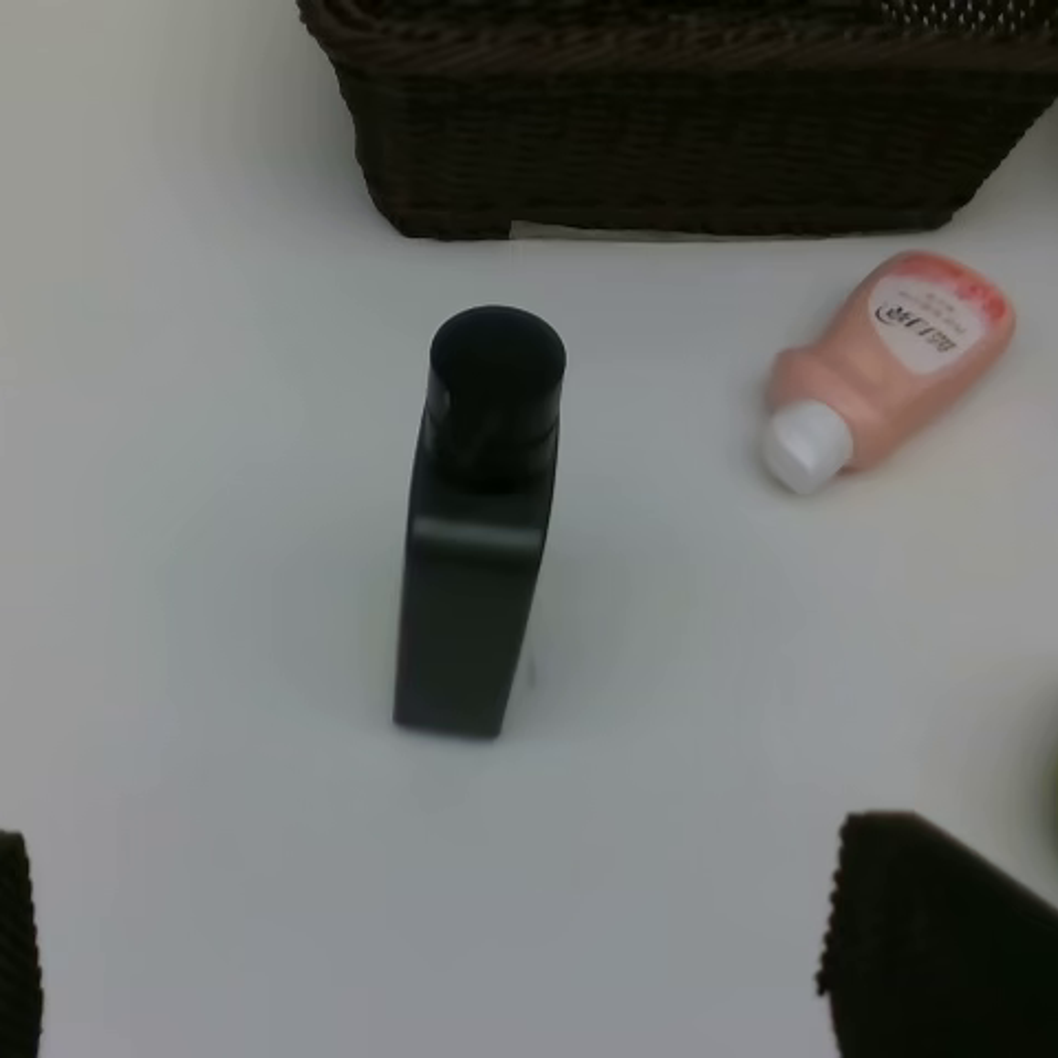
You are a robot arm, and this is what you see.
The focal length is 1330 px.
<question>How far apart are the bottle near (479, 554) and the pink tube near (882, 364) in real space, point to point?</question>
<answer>About 21.5 cm.</answer>
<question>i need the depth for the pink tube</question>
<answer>About 46.2 cm.</answer>
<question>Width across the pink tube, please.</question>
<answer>About 4.8 cm.</answer>
